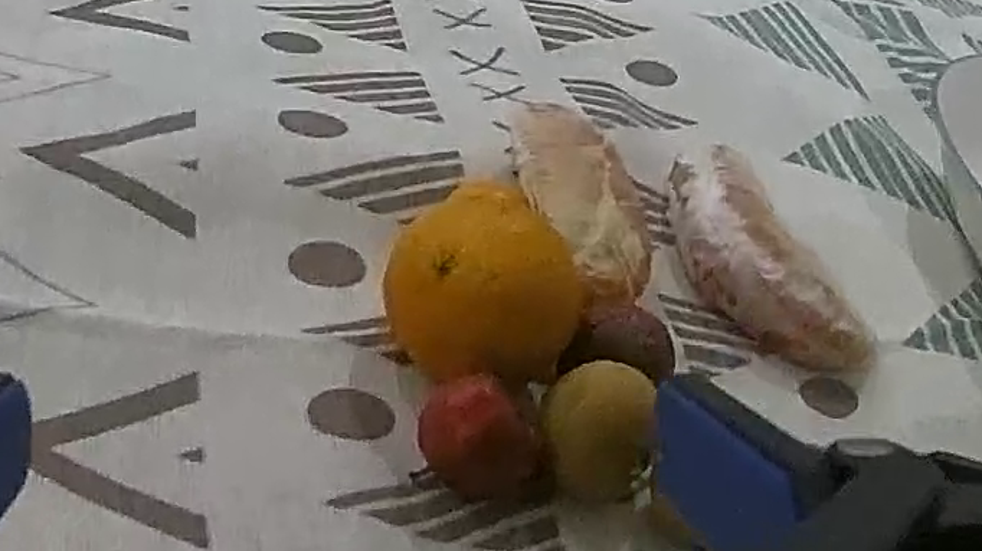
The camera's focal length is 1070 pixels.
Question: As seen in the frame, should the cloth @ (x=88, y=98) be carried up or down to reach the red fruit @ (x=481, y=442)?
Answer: down

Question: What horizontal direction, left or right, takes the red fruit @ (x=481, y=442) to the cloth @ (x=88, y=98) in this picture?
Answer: left

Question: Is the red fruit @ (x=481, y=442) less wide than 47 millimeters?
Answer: yes

